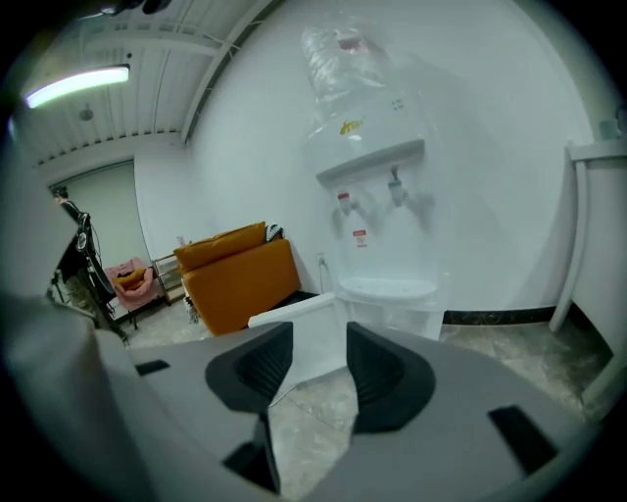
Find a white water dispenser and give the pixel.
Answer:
[377, 245]

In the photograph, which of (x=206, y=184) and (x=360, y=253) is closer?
(x=360, y=253)

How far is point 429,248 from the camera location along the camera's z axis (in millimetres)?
261

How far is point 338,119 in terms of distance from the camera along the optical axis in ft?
0.84

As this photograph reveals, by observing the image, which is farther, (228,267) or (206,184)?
(206,184)

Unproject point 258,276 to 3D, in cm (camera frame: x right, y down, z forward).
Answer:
(-35.8, 16.1, 85.4)

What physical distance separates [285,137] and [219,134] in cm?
114.8

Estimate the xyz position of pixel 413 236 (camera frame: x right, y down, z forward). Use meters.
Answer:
(0.204, -0.029, 0.278)

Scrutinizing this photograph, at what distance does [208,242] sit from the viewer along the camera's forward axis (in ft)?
2.14

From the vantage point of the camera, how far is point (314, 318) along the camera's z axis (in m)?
0.45

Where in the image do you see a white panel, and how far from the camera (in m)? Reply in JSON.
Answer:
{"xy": [293, 314], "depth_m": 0.427}

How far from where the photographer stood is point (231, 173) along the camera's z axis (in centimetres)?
124.9

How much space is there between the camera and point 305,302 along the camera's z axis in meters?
0.46

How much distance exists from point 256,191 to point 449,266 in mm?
1255

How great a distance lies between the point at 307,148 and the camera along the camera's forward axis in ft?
1.07

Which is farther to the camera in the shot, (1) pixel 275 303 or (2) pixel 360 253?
(1) pixel 275 303

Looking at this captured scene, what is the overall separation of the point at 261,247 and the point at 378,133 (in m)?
0.85

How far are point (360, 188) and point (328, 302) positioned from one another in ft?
1.11

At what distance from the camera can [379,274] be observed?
0.35 m
